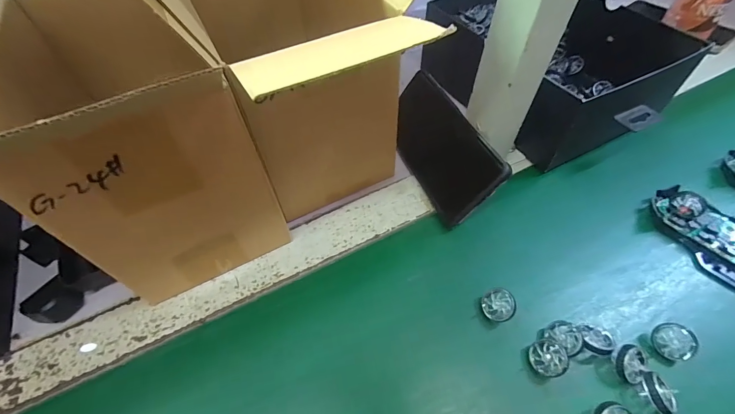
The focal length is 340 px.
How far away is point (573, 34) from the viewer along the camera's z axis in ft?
1.47

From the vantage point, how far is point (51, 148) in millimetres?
163

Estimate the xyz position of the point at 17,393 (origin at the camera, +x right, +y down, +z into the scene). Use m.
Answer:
(-0.255, 0.136, 0.249)

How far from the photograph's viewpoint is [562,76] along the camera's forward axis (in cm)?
43.8

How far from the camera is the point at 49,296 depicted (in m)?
0.27

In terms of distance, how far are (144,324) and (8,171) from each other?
16.1 centimetres

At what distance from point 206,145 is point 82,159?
0.194ft

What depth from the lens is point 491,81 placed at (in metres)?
0.28

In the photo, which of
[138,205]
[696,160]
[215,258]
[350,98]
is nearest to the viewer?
[138,205]

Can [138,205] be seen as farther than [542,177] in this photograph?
No

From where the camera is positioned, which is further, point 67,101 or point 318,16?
point 318,16

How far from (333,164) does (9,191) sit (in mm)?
197

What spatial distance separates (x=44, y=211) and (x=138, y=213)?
4.3 centimetres

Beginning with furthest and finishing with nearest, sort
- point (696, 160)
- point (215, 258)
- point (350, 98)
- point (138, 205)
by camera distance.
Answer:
point (696, 160), point (215, 258), point (350, 98), point (138, 205)

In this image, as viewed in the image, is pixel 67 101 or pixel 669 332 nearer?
pixel 669 332

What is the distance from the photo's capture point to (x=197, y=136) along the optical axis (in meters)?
0.19

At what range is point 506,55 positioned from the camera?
257mm

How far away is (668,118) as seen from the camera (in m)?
0.41

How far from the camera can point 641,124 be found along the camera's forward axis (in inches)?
13.08

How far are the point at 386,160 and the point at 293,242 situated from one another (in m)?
0.12

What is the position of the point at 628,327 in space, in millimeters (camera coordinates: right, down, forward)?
(210, 97, 274)

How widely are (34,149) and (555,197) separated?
417 millimetres

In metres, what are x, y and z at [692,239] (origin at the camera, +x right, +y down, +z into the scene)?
(0.292, 0.029, 0.307)
